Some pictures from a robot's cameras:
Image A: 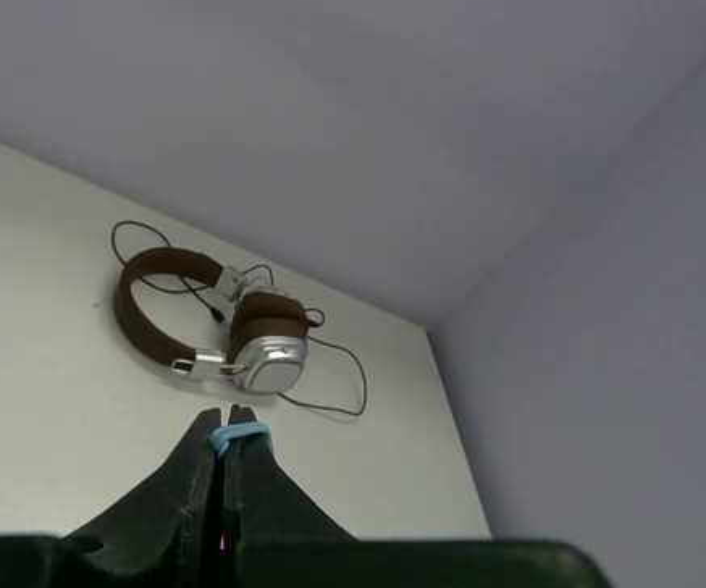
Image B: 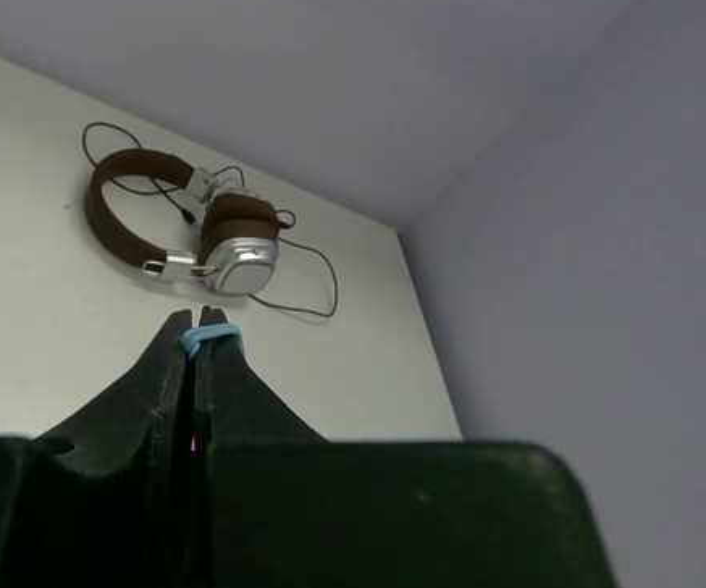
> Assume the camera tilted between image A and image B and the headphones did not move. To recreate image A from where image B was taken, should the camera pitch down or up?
up
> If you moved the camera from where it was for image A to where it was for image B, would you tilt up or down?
down
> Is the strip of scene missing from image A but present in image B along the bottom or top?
bottom
